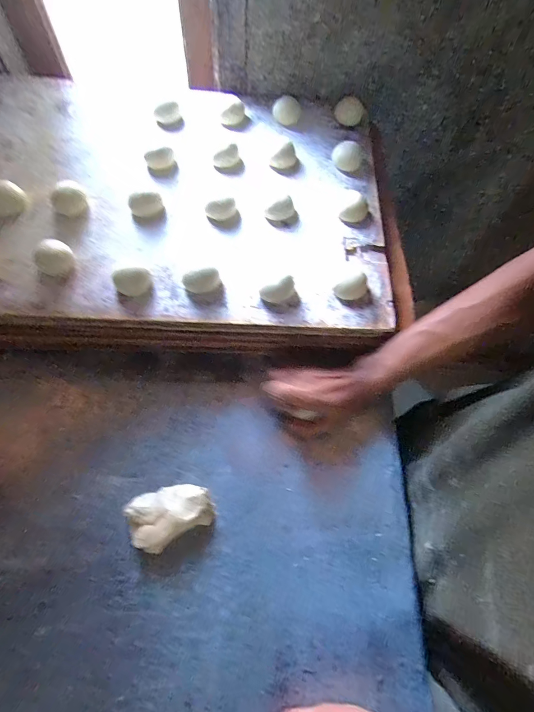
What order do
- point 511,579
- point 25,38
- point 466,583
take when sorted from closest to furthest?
point 511,579 → point 466,583 → point 25,38

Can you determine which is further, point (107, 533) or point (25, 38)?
point (25, 38)

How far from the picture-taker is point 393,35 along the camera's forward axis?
53.8 centimetres

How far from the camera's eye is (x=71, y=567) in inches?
15.30

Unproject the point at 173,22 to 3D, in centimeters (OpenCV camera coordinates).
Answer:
(-16.1, -57.2, 61.6)

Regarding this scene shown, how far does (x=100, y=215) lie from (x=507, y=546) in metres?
0.585

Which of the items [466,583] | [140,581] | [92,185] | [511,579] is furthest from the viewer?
[92,185]

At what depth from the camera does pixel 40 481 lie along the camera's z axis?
42.7 centimetres

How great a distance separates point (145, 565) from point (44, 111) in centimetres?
68.6

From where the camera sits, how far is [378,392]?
435 millimetres

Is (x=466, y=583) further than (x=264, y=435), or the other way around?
(x=264, y=435)

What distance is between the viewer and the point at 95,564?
389 mm

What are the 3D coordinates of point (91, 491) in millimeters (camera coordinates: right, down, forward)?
(-206, 159, 420)

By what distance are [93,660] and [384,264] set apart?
549 millimetres

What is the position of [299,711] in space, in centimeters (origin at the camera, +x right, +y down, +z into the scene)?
(3.1, 33.7, 34.0)

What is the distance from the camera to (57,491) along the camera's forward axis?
421 millimetres

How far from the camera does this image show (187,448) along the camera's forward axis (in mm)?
444

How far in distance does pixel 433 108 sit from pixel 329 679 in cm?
82.0

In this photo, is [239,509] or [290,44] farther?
[290,44]

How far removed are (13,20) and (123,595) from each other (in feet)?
2.918

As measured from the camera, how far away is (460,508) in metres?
0.358

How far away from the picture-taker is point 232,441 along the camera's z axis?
1.477ft

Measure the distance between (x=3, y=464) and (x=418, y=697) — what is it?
51.9cm
